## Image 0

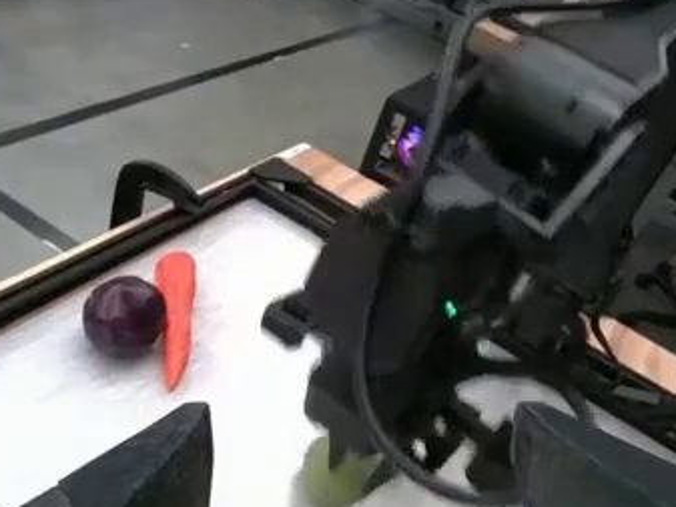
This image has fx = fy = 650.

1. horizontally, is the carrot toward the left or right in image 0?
Left
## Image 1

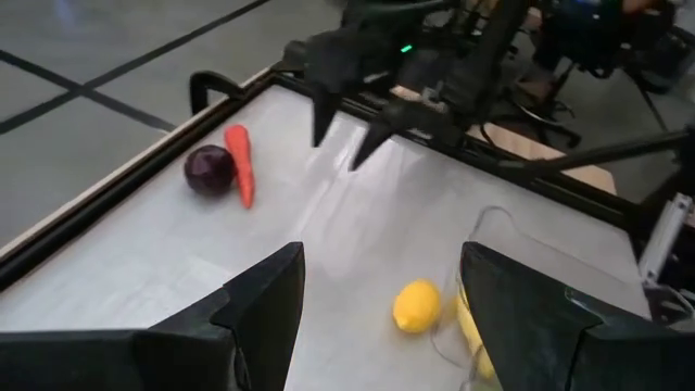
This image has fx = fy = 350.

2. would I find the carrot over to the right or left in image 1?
Left
